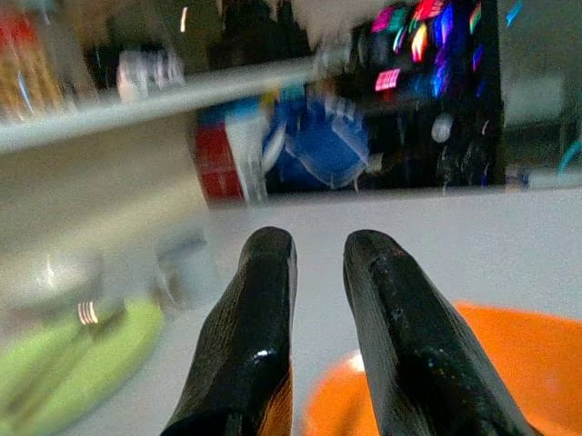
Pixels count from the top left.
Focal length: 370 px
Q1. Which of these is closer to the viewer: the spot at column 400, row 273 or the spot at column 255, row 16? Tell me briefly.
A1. The spot at column 400, row 273 is in front.

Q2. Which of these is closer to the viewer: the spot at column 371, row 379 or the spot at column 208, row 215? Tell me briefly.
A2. The spot at column 371, row 379 is in front.

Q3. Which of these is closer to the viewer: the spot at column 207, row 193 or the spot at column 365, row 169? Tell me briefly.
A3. The spot at column 365, row 169 is in front.

